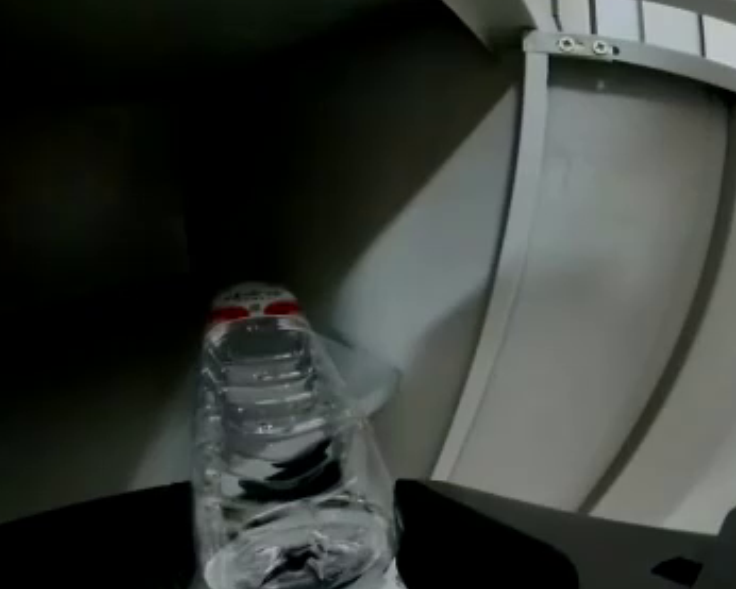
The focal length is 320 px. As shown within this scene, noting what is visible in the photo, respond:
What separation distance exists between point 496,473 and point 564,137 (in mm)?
203

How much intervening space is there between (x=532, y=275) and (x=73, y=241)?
451 millimetres

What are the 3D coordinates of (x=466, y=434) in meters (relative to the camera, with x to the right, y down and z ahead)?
(0.066, 0.087, 0.195)

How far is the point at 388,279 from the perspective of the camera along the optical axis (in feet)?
0.752

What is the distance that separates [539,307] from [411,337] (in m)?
0.087

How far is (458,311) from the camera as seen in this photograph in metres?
0.203

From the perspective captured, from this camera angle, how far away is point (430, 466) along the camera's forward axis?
0.765 feet

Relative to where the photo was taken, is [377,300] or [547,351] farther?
[377,300]

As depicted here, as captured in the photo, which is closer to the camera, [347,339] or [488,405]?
[488,405]

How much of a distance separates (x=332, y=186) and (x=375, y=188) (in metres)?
0.038

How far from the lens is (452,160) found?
0.187 m

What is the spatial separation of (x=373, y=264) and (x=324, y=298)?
0.191ft

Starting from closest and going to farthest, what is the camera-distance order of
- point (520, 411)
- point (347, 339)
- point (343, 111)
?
point (520, 411) → point (343, 111) → point (347, 339)

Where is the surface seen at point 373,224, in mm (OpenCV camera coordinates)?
(4, -49, 228)

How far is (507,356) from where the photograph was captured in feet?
0.605

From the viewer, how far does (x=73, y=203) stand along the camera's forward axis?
0.274m

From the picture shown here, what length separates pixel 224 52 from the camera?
0.205 metres

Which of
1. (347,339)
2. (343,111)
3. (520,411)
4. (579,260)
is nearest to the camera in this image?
(579,260)

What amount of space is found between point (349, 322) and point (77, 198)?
349 mm

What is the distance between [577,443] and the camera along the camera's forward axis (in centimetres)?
16.8

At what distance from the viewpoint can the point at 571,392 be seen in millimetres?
166

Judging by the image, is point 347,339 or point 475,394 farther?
point 347,339

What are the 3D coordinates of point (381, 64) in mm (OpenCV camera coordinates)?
(15, -150, 195)
